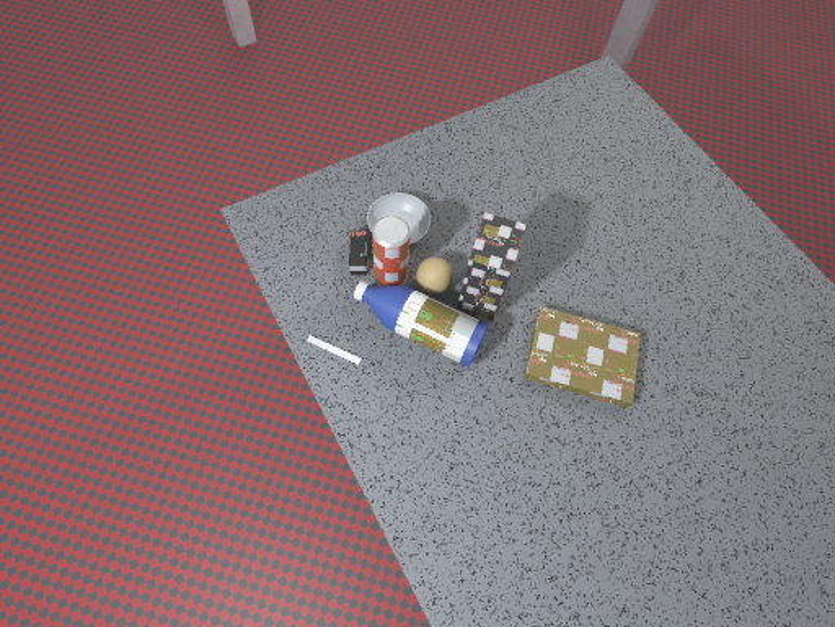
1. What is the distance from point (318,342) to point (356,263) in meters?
0.135
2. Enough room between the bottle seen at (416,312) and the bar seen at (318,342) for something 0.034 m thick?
yes
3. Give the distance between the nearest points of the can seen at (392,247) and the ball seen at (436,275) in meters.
0.015
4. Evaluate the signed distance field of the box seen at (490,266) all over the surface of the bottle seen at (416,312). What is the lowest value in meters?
0.018
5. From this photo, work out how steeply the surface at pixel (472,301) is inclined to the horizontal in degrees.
90
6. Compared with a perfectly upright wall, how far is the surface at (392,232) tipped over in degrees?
90
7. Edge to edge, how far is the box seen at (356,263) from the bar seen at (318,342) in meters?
0.120
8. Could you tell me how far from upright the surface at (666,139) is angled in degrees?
90
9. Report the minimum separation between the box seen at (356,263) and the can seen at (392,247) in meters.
0.012
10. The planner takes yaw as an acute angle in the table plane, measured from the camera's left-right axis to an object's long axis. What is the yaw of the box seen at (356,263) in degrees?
87
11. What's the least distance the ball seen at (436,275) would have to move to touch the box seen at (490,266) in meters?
0.020
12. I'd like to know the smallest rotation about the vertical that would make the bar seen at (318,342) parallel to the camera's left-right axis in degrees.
25
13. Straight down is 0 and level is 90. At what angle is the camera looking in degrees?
26
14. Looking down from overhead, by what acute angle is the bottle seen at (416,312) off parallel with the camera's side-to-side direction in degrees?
27
